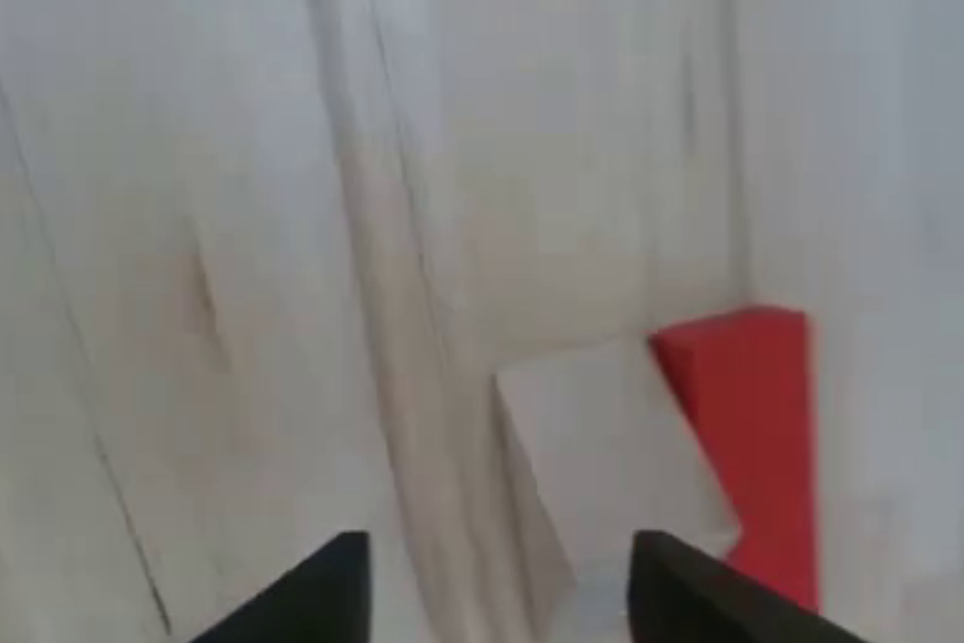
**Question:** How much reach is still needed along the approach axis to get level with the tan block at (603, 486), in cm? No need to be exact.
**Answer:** 3 cm.

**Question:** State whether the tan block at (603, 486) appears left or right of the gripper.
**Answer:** Right.

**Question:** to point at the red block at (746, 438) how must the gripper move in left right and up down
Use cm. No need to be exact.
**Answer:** Right by 4 cm and up by 1 cm.

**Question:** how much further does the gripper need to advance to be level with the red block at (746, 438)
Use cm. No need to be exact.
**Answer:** 3 cm.

